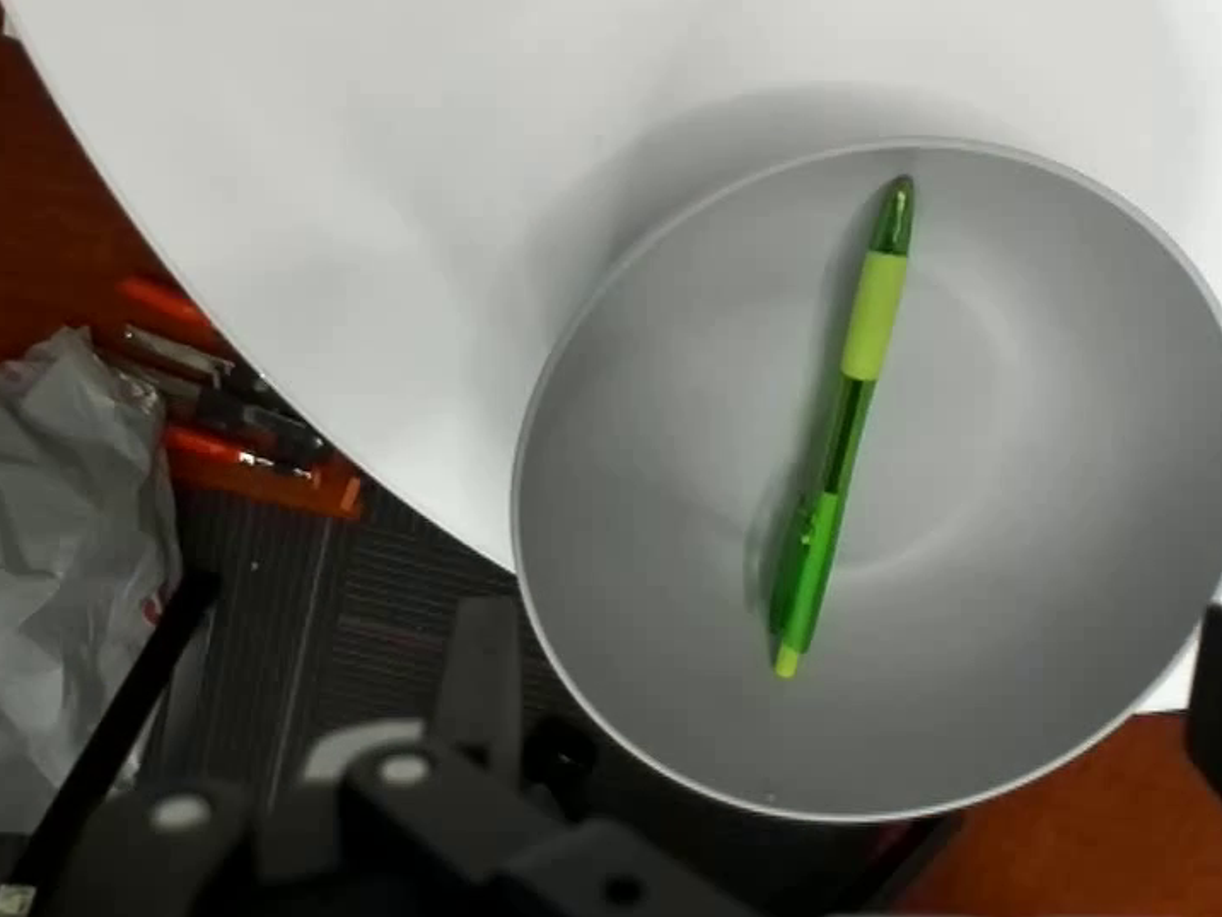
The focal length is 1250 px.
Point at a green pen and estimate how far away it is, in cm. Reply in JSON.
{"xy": [814, 526], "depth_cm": 32.3}
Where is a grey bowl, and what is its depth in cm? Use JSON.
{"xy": [1050, 492], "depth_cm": 33.8}
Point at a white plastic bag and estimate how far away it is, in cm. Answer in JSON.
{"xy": [11, 569], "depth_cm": 89.7}
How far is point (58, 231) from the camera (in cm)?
106.3
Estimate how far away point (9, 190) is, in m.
1.045
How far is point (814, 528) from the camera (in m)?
0.323
